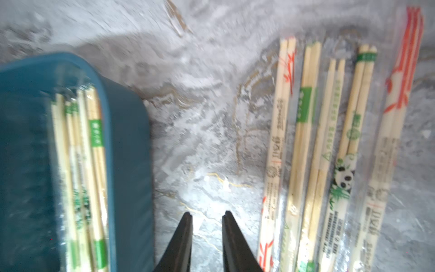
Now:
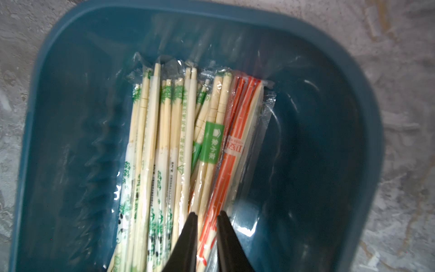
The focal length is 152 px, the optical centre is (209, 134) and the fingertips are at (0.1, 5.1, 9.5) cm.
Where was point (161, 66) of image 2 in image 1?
[62, 95]
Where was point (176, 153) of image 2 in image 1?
[80, 147]
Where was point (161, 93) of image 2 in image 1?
[65, 111]
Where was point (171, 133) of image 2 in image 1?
[75, 135]
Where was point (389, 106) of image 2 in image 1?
[201, 74]
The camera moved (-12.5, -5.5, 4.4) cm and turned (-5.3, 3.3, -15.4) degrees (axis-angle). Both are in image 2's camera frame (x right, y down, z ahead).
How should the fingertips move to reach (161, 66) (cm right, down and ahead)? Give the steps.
In image 1: (62, 95)
Lens distortion: small
Without the rotation = (62, 95) rotated by (5.3, -3.3, 15.4) degrees = (57, 33)
Parallax in x = 57 - 161 = -104 px
Pixels from centre = 57 - 209 = -152 px
Depth = (focal length * move right - pixels from centre * move ahead) / parallax = (152 * (-12.5) - (-152) * 4.4) / (-104) = (-1900 - (-668.8)) / (-104) = -1231.2 / (-104) = 11.8 cm
Right of the camera ≈ -3.7 cm
Down from the camera ≈ -4.9 cm
From the fingertips = (right, down, depth) - fingertips = (-3.7, -4.9, 11.8) - (0.1, 5.1, 9.5) = (-3.8, -10.0, 2.3) cm
Between the fingers? no
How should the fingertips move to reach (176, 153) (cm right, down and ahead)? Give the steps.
In image 1: (80, 147)
Lens distortion: small
Without the rotation = (80, 147) rotated by (5.3, -3.3, 15.4) degrees = (66, 95)
Parallax in x = 66 - 176 = -110 px
Pixels from centre = 66 - 209 = -143 px
Depth = (focal length * move right - pixels from centre * move ahead) / parallax = (152 * (-12.5) - (-143) * 4.4) / (-110) = (-1900 - (-629.2)) / (-110) = -1270.8 / (-110) = 11.6 cm
Right of the camera = (x - centre x) * depth / focal length = (176 - 209) * 11.6 / 152 = -2.5 cm
Down from the camera = (y - centre y) * depth / focal length = (153 - 134) * 11.6 / 152 = 1.4 cm
From the fingertips = (right, down, depth) - fingertips = (-2.5, 1.4, 11.6) - (0.1, 5.1, 9.5) = (-2.6, -3.7, 2.1) cm
Between the fingers? no
